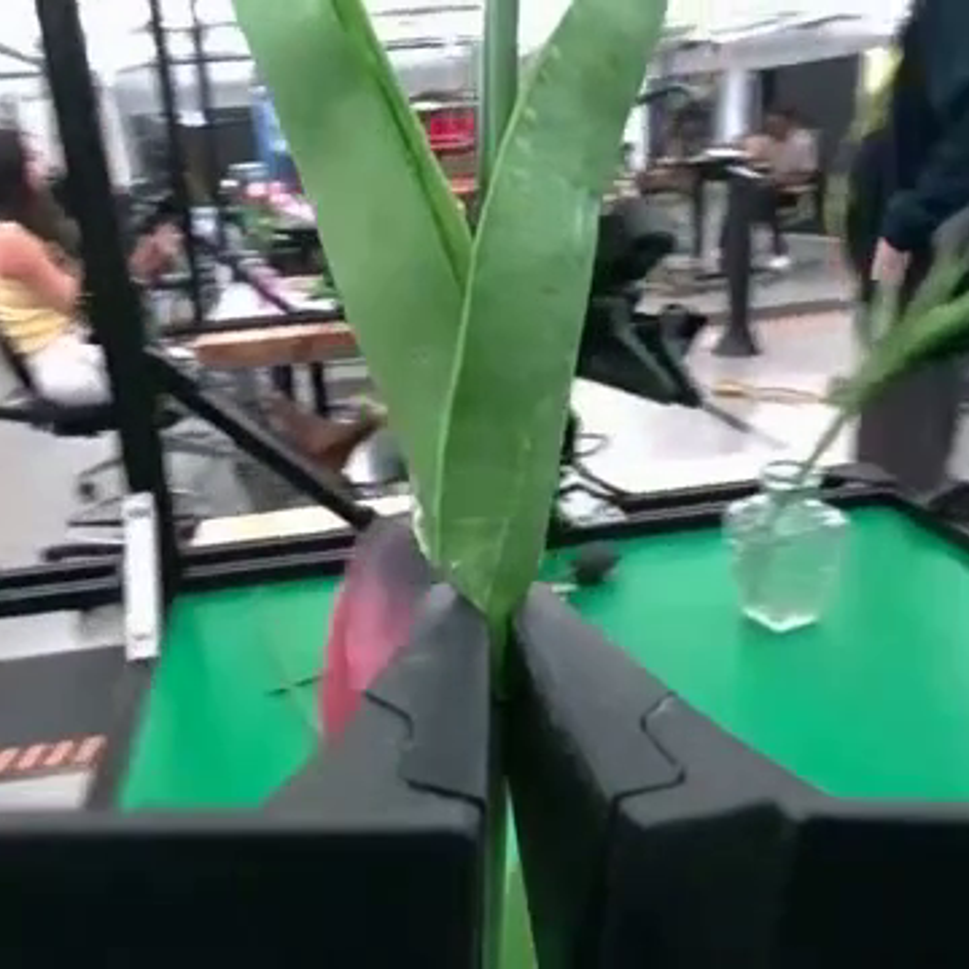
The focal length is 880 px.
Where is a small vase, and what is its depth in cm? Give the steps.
Pixel: (781, 526)
Opposite edges: (773, 464), (805, 623)
Size in the image = sqrt((805 - 773)^2 + (623 - 464)^2) = 162 px
Physical size: about 13.0 cm
Depth = focal length * physical size / size in the image = 880 * 13.0 / 162 = 70.6 cm
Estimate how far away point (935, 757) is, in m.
0.554
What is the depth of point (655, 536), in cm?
89.8
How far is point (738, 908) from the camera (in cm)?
4.5
